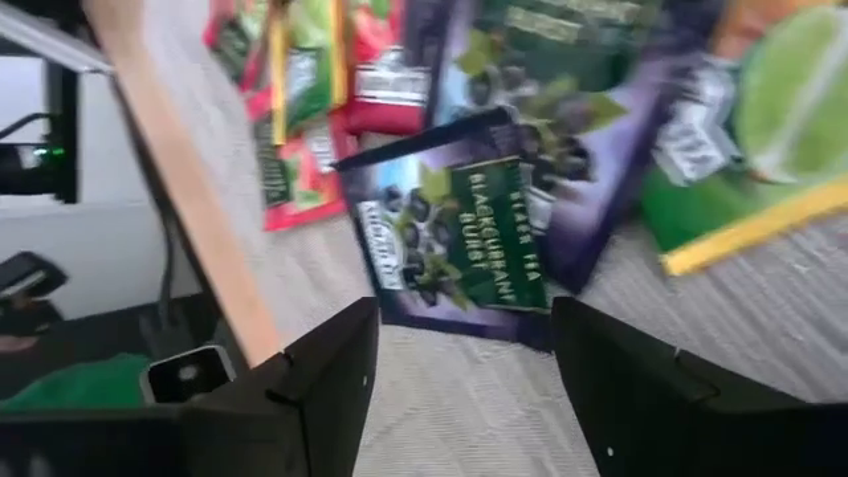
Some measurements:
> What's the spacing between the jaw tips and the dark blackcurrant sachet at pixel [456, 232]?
Approximately 25 millimeters.
